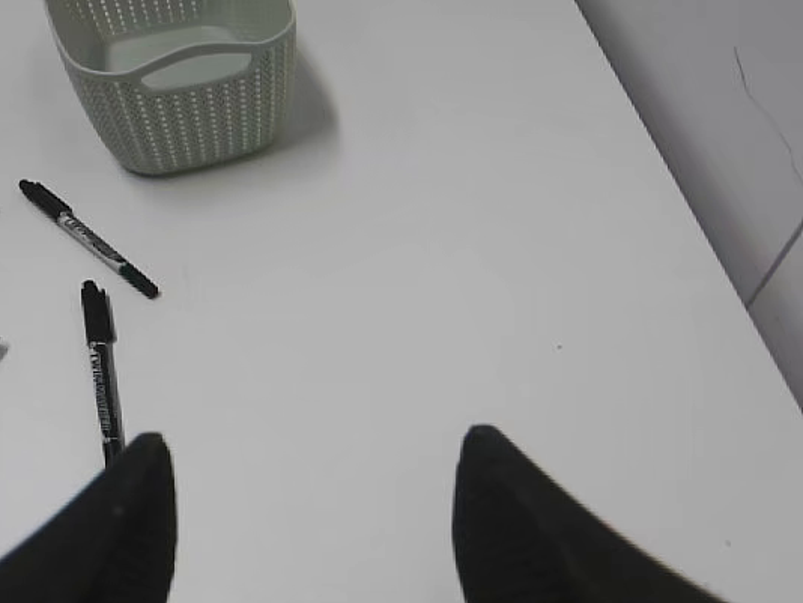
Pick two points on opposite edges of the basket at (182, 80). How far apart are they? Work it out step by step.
Real size ~ 13.5 cm
Edges: (74, 86), (289, 86)
Size in the image = 289 - 74 = 215 px
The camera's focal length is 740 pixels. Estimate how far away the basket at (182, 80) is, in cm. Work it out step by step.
Depth = focal length * real size / size in the image = 740 * 13.5 / 215 = 46.5 cm
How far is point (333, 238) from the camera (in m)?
0.476
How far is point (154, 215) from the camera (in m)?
0.492
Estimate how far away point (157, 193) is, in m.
0.504
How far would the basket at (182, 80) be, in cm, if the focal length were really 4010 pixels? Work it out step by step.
Depth = focal length * real size / size in the image = 4010 * 13.5 / 215 = 251.8 cm
